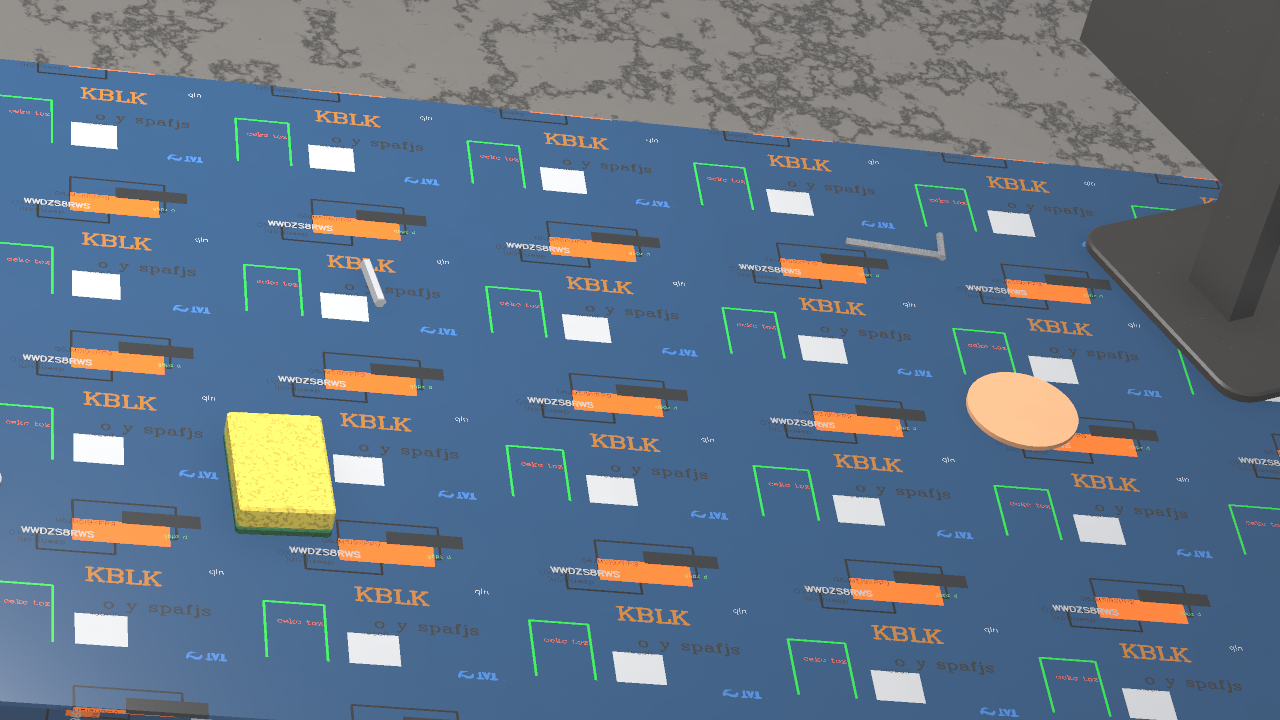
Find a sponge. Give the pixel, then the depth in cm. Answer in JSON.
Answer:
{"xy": [278, 475], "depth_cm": 289.4}

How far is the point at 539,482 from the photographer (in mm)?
2982

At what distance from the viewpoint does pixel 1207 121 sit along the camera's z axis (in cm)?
330.5

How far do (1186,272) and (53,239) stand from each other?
903mm

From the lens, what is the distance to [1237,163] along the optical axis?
10.634 ft

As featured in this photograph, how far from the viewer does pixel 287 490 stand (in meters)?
2.883

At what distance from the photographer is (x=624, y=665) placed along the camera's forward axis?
285.0 centimetres

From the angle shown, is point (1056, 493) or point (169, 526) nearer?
point (169, 526)

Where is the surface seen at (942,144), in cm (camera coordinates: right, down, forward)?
(36.0, -25.7, 497.2)

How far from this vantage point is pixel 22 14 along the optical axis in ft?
15.750

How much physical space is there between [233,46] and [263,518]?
203.4 centimetres

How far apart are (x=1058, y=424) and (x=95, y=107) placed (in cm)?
77.9

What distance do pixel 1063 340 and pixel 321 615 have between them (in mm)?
709

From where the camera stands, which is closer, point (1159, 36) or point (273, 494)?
point (273, 494)

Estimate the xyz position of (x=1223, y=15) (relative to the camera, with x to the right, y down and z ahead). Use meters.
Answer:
(0.457, -0.270, 3.264)

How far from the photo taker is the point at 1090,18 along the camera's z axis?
3409 millimetres

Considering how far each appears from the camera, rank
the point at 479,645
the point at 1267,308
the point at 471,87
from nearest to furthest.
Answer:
the point at 479,645 < the point at 1267,308 < the point at 471,87

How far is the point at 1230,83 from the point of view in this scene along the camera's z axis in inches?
128.83
